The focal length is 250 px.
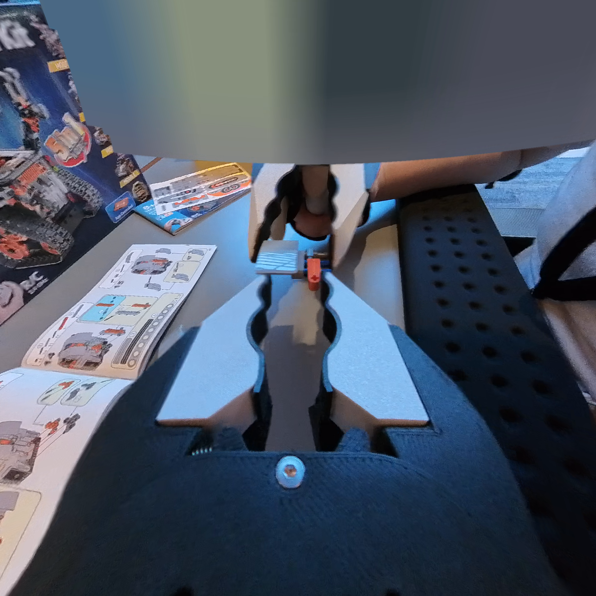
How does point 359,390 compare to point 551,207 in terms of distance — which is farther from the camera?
point 551,207

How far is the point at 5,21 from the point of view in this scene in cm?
24.3

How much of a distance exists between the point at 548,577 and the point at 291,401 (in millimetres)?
160

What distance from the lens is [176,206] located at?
1.323 ft

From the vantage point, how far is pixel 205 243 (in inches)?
13.26

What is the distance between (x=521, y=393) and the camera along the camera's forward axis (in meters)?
0.158

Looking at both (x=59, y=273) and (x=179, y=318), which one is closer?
(x=179, y=318)

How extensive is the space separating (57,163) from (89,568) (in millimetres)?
417

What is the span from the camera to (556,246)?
0.184 metres

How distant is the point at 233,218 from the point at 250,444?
0.996 ft

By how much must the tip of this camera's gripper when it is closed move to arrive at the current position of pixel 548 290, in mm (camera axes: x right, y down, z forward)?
(201, 8, 48)

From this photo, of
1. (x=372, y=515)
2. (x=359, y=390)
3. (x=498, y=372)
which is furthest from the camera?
(x=498, y=372)

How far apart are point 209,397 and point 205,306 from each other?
206 millimetres

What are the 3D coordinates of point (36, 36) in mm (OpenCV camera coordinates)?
(-279, -278, 266)

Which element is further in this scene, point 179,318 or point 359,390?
point 179,318

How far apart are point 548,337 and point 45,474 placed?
357 mm

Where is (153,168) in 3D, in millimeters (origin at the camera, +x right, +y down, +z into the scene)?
(-308, -276, 534)

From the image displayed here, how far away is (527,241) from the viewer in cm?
42.4

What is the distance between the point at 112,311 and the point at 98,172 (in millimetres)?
223

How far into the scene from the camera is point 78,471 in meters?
0.054

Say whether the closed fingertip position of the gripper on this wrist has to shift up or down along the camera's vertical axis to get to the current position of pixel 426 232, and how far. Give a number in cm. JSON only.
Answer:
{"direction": "up", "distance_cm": 5.7}

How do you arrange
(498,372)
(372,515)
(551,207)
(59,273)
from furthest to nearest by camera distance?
1. (59,273)
2. (551,207)
3. (498,372)
4. (372,515)

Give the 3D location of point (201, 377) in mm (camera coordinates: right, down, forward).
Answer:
(-29, 24, 75)

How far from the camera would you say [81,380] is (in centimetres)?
20.9

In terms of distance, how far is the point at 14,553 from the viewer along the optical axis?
14.4 cm

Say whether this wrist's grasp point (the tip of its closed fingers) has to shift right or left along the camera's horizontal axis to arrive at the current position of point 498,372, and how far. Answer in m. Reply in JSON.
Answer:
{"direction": "right", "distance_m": 0.135}

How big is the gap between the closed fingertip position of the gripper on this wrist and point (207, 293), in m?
0.156
